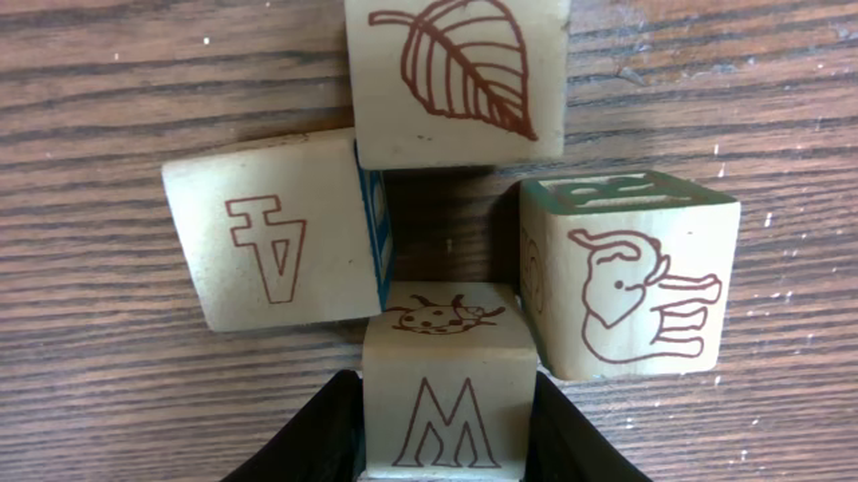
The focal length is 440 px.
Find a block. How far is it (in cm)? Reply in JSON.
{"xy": [630, 233], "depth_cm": 6.7}
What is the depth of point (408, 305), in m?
0.092
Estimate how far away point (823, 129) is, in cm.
9.1
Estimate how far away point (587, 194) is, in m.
0.077
